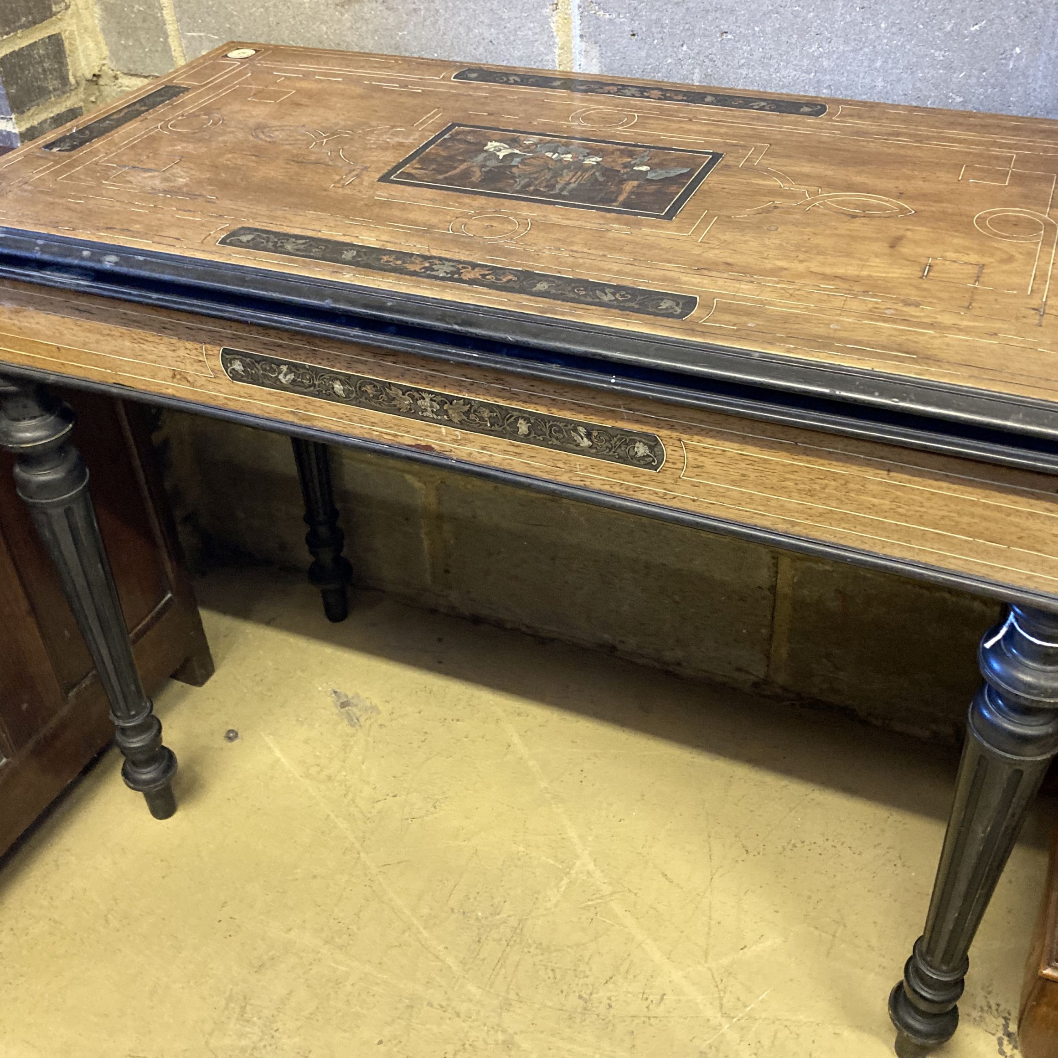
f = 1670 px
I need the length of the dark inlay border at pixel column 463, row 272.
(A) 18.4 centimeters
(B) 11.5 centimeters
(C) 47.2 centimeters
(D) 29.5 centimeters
D

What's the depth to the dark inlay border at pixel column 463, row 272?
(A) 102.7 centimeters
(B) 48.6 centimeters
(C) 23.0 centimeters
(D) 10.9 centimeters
A

